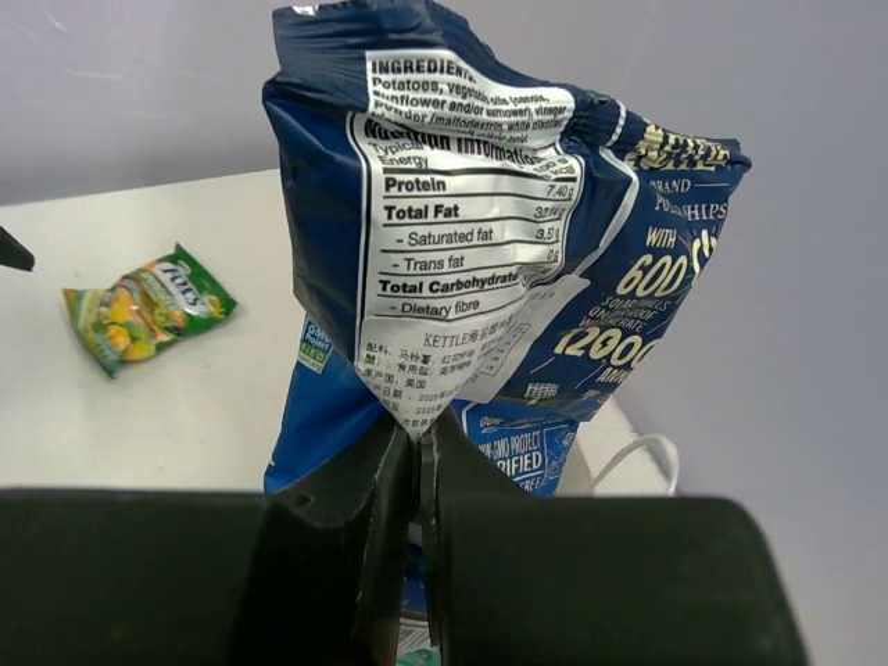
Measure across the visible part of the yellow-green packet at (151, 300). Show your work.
True size ≈ 15.8 cm
Edges: (78, 338), (208, 272)
Apparent size = √((208 - 78)² + (338 - 272)²) = 146 px
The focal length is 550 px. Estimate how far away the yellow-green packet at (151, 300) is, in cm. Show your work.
Depth = focal length · true size / apparent size = 550 · 15.8 / 146 = 59.5 cm
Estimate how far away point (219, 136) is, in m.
0.817
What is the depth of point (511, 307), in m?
0.111
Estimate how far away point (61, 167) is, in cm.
76.3
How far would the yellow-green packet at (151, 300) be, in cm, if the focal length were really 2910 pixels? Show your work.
Depth = focal length · true size / apparent size = 2910 · 15.8 / 146 = 314.9 cm
